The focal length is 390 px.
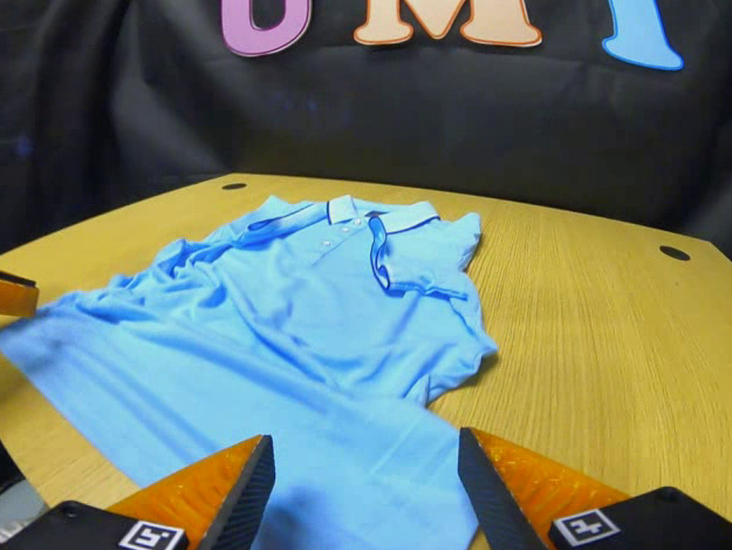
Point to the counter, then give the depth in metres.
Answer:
(666, 375), 0.221 metres

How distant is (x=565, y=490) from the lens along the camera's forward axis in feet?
0.277

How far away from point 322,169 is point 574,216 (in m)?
0.541

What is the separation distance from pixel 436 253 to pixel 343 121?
0.481 m

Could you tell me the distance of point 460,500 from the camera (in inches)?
5.95

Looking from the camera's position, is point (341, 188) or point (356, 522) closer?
point (356, 522)

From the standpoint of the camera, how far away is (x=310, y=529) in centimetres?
13.6

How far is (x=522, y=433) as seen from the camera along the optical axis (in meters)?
0.192

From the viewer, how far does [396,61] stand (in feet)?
2.064

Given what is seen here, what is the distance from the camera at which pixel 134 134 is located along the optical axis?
0.828 metres

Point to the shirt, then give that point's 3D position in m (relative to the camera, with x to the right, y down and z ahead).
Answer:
[292, 351], at (-0.052, 0.061, 0.255)

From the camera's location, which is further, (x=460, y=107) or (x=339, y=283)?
(x=460, y=107)

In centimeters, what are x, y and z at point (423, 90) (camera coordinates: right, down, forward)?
(11.3, -40.9, 64.6)

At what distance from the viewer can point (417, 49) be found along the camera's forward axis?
0.603m

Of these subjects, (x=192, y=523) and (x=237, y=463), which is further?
(x=237, y=463)

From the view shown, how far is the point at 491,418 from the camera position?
207mm

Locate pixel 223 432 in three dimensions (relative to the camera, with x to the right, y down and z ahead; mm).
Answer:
(-84, 105, 191)

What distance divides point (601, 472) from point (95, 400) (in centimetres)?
32.9

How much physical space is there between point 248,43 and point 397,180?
1.681 feet
